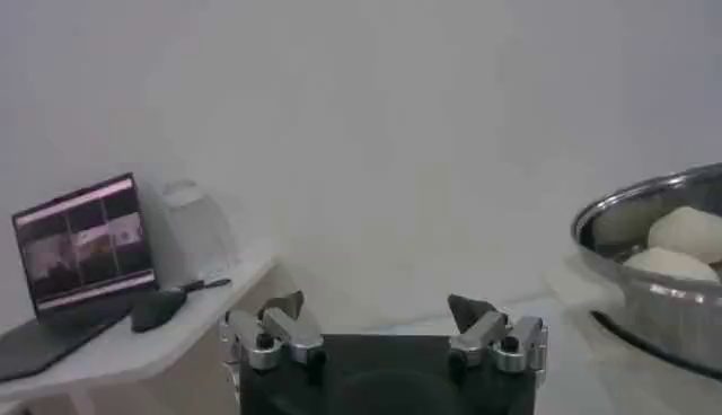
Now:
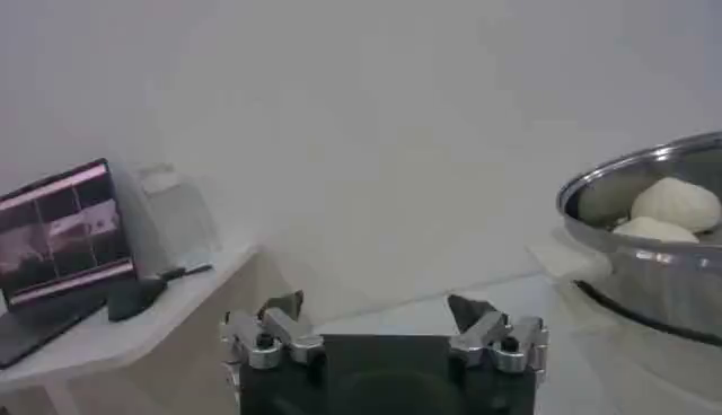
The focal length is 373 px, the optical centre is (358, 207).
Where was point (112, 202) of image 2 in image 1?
[136, 214]
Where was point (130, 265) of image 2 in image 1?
[151, 276]
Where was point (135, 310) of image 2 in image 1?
[158, 321]
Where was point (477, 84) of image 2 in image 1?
[493, 106]
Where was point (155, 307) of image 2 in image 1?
[176, 319]
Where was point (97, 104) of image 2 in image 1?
[126, 121]
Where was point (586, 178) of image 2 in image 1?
[600, 205]
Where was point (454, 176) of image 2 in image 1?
[469, 196]
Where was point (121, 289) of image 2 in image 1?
[143, 299]
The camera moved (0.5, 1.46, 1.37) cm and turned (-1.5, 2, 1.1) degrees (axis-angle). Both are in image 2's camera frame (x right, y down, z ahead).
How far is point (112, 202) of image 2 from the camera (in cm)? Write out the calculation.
In image 1: (136, 214)
Lens distortion: small
Without the rotation = (136, 214) rotated by (1.5, -2, -1.1) degrees = (118, 209)
Shift in y = 209 - 202 = 7 px, too small to triangulate
Estimated depth ~ 75.7 cm
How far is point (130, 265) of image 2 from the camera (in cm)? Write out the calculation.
In image 1: (151, 276)
Lens distortion: small
Without the rotation = (151, 276) rotated by (1.5, -2, -1.1) degrees = (136, 271)
Shift in x = 136 - 130 = 6 px, too small to triangulate
Estimated depth ~ 75.7 cm
